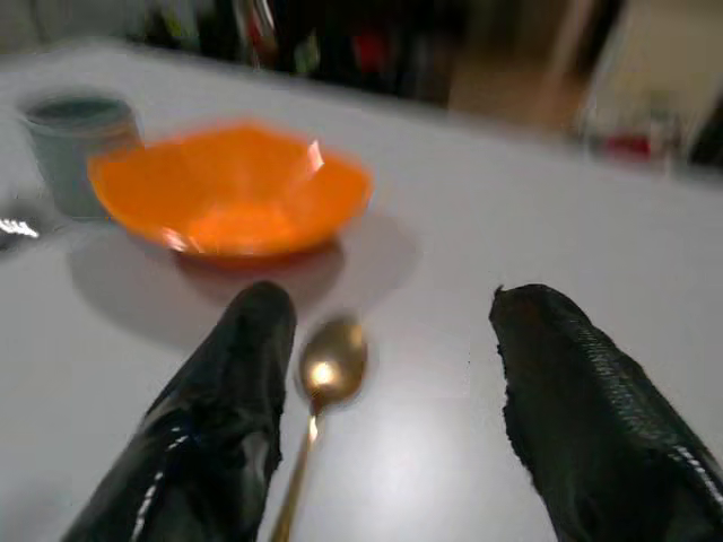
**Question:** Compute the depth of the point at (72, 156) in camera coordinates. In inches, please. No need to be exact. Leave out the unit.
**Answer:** 13

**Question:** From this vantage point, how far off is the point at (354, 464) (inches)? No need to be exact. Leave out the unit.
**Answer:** 9

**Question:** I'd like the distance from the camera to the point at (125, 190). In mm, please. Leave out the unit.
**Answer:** 339

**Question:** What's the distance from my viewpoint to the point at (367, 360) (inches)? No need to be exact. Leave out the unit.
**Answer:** 11

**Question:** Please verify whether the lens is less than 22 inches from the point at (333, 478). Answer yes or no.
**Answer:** Yes.

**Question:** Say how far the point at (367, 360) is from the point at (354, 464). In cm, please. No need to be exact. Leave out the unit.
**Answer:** 7

